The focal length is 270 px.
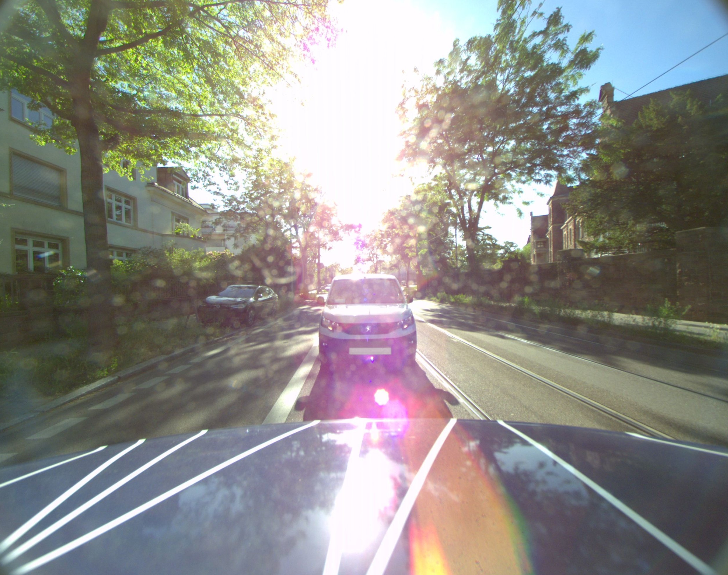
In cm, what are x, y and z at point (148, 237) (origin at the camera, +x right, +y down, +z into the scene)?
(-1410, -325, 1735)

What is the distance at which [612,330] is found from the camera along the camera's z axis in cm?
746

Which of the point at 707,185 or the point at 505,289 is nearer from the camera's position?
the point at 707,185

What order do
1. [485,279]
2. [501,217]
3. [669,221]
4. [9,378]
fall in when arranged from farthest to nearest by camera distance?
[485,279]
[501,217]
[669,221]
[9,378]

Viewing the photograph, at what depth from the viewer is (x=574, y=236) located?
42.3 meters

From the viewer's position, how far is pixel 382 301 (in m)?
6.39

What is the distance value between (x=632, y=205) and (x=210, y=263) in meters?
24.8

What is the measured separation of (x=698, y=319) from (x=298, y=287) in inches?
1492

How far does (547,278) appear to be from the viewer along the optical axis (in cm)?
1403

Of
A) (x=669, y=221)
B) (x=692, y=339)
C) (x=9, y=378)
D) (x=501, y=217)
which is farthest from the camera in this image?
(x=501, y=217)

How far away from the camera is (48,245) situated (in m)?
12.0

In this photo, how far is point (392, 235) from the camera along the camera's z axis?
49.6m

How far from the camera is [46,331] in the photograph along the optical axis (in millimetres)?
7155

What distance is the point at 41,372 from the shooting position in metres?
4.52

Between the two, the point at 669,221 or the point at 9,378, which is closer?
the point at 9,378

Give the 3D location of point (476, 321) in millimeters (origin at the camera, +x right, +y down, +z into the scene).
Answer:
(4709, 1432, 11089)

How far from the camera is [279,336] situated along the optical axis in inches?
354

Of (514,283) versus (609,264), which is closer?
(609,264)

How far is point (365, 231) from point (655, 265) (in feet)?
232

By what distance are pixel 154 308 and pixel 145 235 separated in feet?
30.0

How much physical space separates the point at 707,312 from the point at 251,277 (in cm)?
2892

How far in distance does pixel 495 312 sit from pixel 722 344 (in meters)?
7.50

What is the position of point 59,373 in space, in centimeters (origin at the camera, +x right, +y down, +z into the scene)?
(-520, 146, 455)
